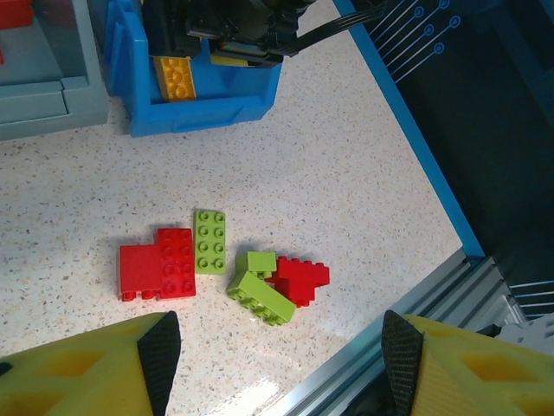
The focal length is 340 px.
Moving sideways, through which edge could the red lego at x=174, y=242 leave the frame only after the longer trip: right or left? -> right
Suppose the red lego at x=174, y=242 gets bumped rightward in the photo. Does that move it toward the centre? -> yes
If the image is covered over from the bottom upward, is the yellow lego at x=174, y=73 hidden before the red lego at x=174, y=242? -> no
